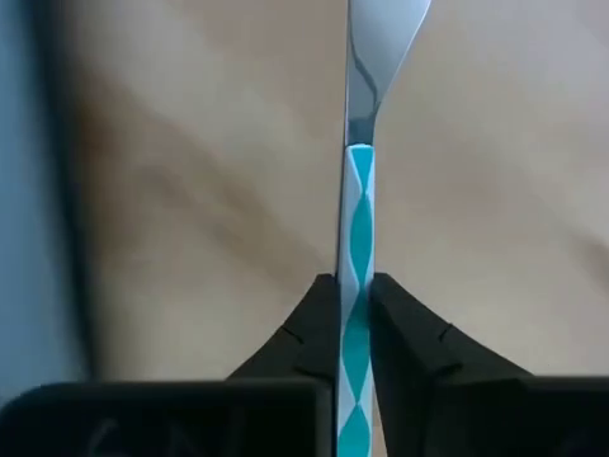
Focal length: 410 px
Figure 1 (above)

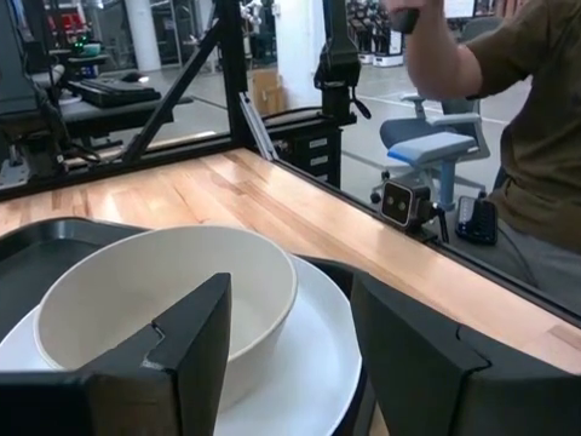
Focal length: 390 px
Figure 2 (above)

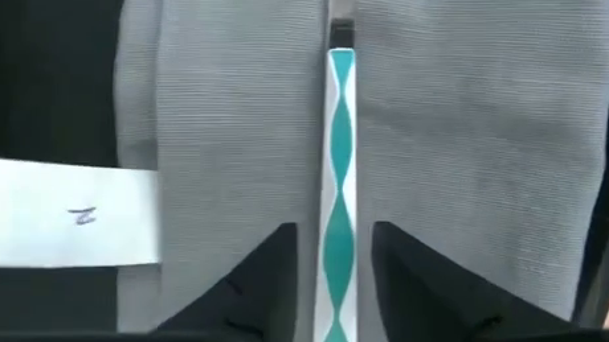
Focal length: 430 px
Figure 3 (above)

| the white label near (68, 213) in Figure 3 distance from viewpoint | 11 centimetres. |
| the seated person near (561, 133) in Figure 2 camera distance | 65 centimetres. |
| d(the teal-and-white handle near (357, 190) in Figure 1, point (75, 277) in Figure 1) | 12 centimetres. |
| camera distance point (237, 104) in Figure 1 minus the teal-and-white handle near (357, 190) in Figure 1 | 5 centimetres. |
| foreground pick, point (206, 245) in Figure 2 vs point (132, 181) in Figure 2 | Point (206, 245) in Figure 2. |
